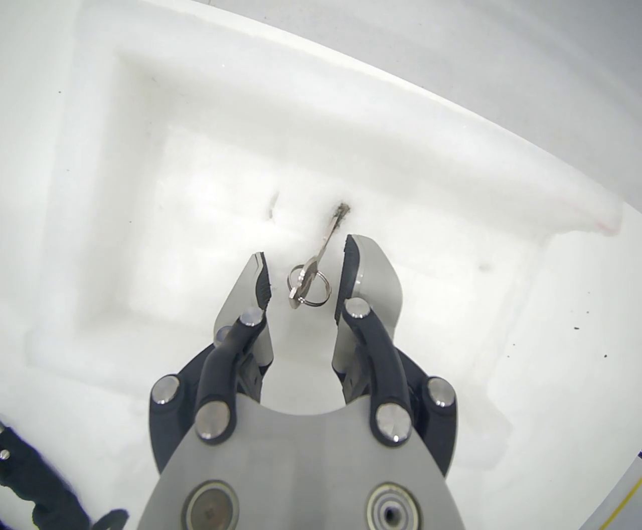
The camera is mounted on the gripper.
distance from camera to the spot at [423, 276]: 137 mm
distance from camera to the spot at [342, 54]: 124 mm
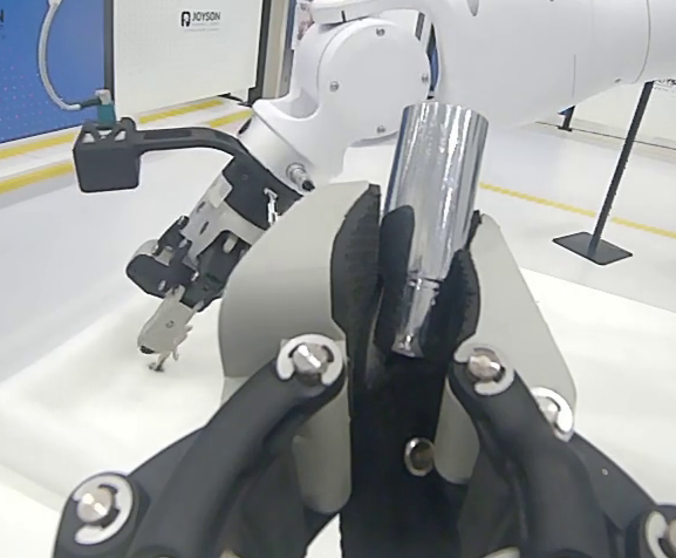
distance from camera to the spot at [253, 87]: 4011 mm
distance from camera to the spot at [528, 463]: 78 mm
